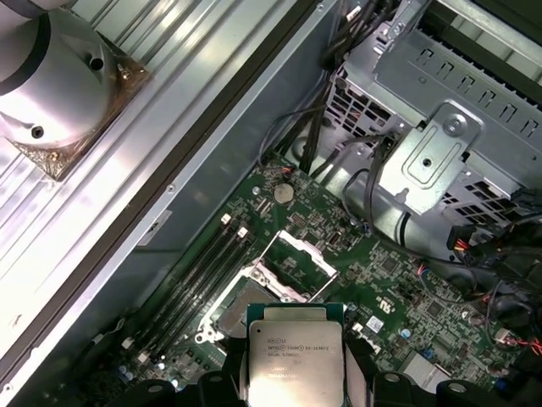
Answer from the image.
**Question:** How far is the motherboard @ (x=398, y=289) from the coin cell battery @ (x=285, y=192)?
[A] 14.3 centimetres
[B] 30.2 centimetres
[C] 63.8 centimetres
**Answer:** A

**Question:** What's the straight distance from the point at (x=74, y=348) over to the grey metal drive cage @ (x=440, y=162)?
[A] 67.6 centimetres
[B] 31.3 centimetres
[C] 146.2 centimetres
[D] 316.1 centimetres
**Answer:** B

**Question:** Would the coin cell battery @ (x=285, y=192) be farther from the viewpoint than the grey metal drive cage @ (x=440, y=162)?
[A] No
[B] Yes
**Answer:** B

